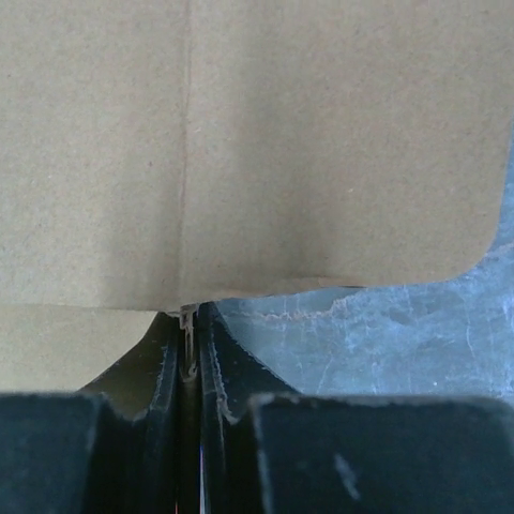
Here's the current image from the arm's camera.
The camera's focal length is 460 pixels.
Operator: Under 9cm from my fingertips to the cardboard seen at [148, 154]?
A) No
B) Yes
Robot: B
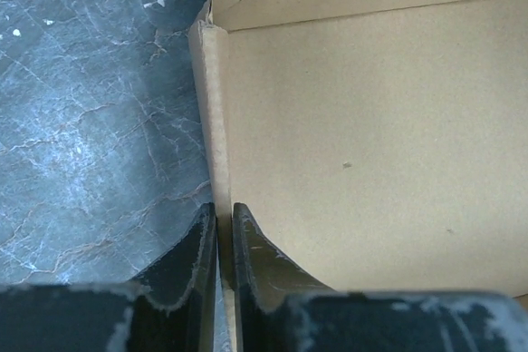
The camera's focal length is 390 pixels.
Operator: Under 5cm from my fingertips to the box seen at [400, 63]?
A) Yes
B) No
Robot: B
